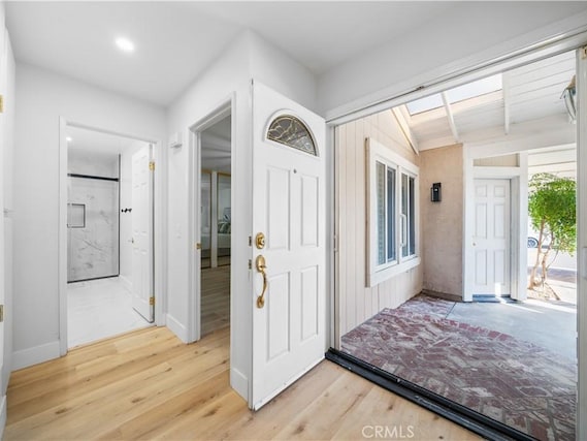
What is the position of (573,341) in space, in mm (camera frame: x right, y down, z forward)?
(2863, 1234, 2449)

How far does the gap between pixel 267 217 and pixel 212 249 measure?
4877mm

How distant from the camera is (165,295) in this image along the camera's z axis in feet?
9.26

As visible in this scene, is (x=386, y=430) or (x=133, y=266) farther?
(x=133, y=266)

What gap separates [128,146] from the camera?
436 centimetres

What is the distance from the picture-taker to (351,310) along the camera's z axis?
8.90 feet

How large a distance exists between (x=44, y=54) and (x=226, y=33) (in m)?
1.53

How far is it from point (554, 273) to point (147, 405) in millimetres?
7541

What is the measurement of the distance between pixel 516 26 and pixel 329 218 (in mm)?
1645

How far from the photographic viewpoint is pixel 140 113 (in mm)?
2711

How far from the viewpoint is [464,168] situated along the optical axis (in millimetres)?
3902

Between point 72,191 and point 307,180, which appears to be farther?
point 72,191

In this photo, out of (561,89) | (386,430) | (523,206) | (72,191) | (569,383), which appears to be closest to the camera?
(386,430)

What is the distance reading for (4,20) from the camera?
1595mm

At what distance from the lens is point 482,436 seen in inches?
53.6

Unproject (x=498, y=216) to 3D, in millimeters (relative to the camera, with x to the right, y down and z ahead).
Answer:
(3435, -69, 4019)

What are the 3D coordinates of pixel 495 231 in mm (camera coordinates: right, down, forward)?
(3370, 189, 4004)

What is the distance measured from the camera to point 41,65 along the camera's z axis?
216 cm

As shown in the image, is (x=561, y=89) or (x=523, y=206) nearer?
(x=561, y=89)

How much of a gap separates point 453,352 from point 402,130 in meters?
3.10

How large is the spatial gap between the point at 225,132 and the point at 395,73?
2733mm

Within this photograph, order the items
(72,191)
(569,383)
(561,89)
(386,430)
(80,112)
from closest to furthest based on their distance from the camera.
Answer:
(386,430) → (569,383) → (80,112) → (561,89) → (72,191)

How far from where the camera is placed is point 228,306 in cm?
353
